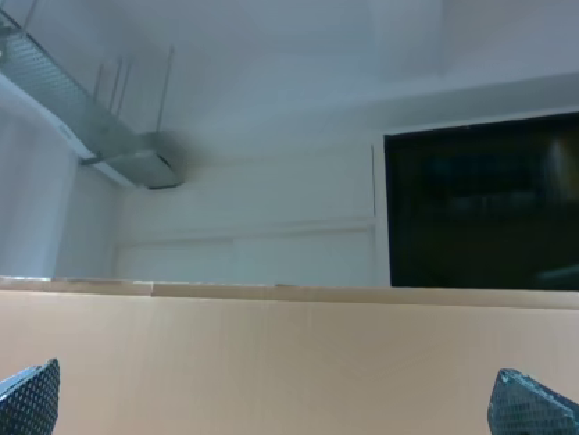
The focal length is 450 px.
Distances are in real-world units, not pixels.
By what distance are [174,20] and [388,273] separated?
1.910 metres

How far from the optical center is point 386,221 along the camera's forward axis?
2.654 m

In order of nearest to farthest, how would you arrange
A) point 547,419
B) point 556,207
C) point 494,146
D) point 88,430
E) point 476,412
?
point 547,419
point 476,412
point 88,430
point 556,207
point 494,146

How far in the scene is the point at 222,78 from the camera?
2.813 meters

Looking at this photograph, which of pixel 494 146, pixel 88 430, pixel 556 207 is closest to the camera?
pixel 88 430

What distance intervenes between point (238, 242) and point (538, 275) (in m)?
1.675

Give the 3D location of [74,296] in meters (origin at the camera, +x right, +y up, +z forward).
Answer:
(-0.510, -0.187, 1.042)

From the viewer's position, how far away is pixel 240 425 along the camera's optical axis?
2.853 feet

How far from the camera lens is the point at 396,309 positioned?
2.946ft

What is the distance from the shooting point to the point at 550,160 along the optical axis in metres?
2.600

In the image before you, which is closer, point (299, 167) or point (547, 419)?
point (547, 419)

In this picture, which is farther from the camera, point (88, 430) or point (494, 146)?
point (494, 146)

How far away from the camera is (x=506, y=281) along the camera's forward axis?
2417mm

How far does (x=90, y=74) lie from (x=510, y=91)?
251.8 cm

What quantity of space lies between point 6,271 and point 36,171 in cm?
65.2

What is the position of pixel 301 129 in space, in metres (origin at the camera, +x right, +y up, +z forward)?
(0.075, 0.543, 2.814)

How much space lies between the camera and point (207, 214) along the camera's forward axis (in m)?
2.884

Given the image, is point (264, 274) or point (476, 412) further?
point (264, 274)

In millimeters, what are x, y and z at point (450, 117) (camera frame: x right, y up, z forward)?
(967, 601, 2747)

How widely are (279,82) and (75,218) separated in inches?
59.54

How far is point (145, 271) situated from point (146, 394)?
2035 mm

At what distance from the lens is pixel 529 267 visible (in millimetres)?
2419

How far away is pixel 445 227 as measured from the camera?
8.496 ft
